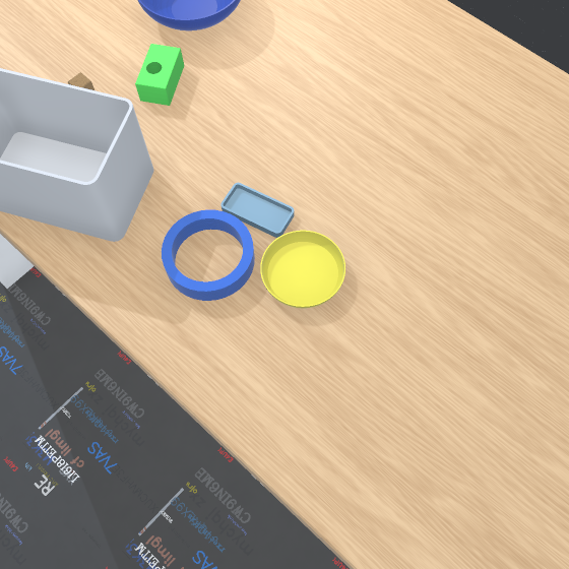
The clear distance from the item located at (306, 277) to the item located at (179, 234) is 0.9 cm.
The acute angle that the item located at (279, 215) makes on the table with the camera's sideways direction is 29°.
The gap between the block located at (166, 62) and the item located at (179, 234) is 17.0 cm.
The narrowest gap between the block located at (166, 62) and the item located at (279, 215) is 14.6 cm.
